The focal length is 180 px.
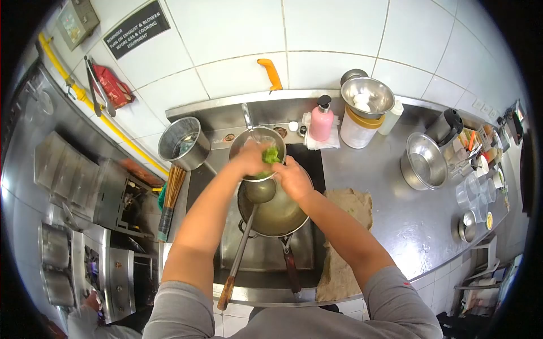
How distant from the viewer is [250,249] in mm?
855

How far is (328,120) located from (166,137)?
0.65 m

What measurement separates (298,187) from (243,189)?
0.29 meters

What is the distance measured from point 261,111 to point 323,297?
2.265ft

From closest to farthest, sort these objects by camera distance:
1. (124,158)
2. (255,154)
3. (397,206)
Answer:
1. (255,154)
2. (397,206)
3. (124,158)

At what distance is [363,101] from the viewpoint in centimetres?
47.0

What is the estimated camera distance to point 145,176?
1.37m

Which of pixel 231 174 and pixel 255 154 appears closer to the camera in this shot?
pixel 231 174

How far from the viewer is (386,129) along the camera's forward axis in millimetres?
596

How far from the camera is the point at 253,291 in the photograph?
1.560 feet

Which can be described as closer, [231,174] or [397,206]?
[231,174]

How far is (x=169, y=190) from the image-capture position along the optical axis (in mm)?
600

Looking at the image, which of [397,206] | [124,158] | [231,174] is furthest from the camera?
[124,158]

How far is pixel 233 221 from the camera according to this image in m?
0.91

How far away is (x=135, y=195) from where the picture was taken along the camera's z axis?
141.8cm

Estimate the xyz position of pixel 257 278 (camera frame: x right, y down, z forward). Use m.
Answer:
(-0.070, 0.723, 1.022)

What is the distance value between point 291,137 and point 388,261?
0.55m

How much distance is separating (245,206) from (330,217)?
370 millimetres

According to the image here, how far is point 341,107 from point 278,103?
9.41 inches

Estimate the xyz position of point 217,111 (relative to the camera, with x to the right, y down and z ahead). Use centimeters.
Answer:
(-20.2, -24.1, 64.2)

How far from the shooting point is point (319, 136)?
615 millimetres

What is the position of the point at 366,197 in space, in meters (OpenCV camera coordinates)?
(0.339, 0.090, 0.527)
